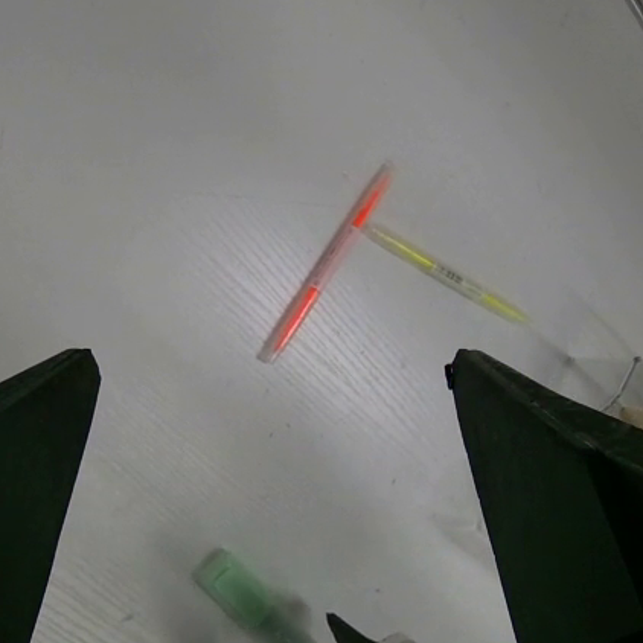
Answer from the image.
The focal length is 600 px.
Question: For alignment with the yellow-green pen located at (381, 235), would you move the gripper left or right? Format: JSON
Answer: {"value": "right"}

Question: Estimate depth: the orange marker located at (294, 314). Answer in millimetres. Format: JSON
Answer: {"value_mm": 374}

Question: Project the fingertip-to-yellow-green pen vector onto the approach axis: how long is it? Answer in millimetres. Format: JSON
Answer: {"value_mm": 200}

